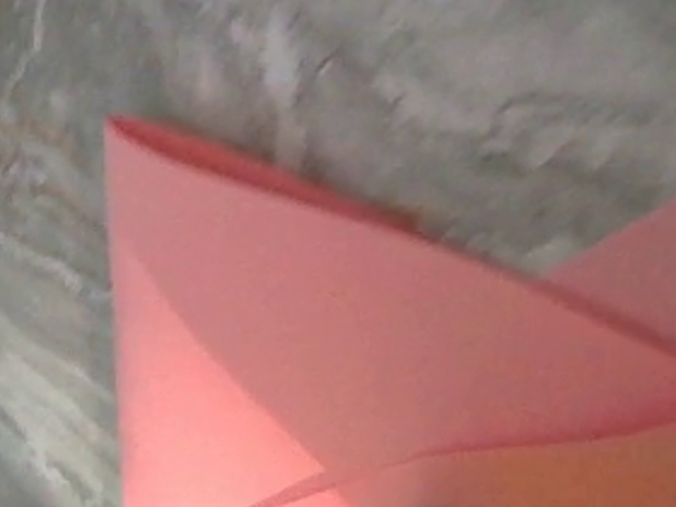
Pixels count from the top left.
The z-distance from the camera to pixel (667,56) is 7 centimetres.
Comparing how far pixel (418,377) and pixel (165,245) are from the camera, the nearer is pixel (418,377).
In this image, the depth of pixel (341,344) is roughly 10 centimetres.
The distance of pixel (418,377) from pixel (165,245) is about 4 centimetres.
Pixel (216,317) appears at a camera distance of 11 centimetres.
